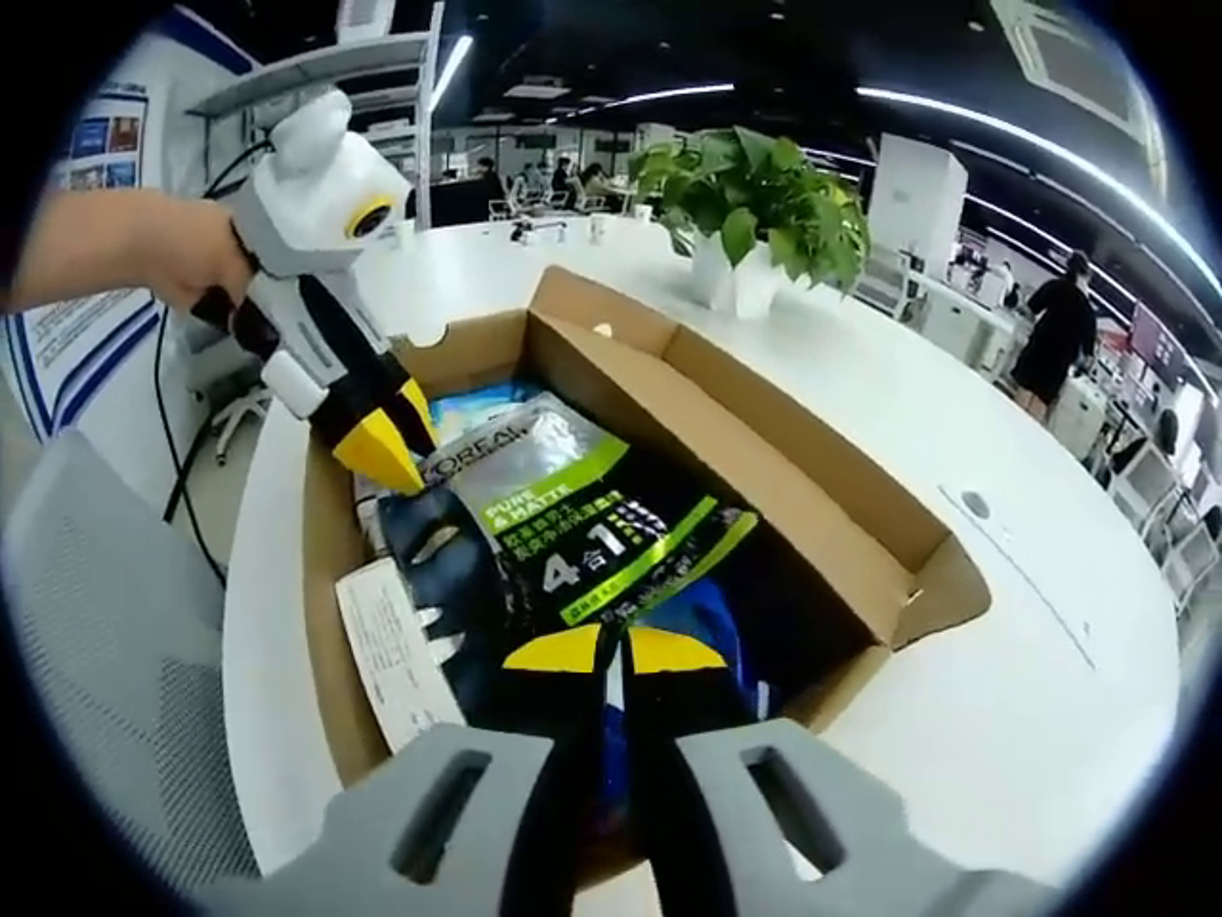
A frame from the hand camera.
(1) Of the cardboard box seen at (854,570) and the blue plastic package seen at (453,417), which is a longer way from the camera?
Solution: The blue plastic package.
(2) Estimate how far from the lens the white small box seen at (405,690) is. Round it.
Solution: 10cm.
